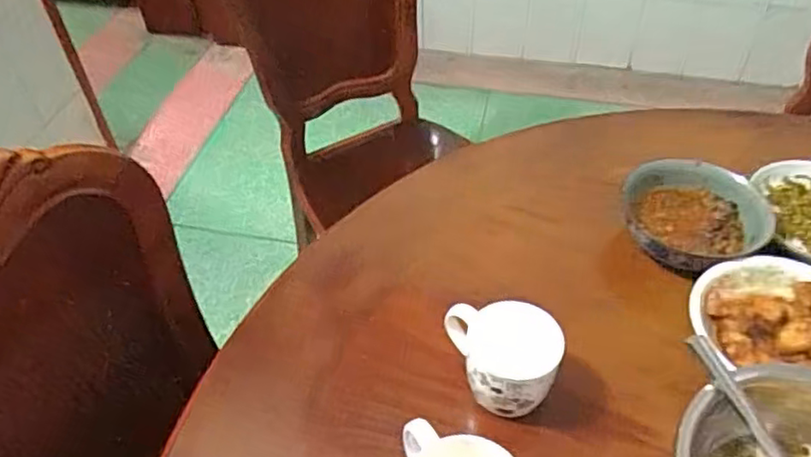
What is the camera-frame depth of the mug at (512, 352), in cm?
58.5
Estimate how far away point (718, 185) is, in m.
0.716
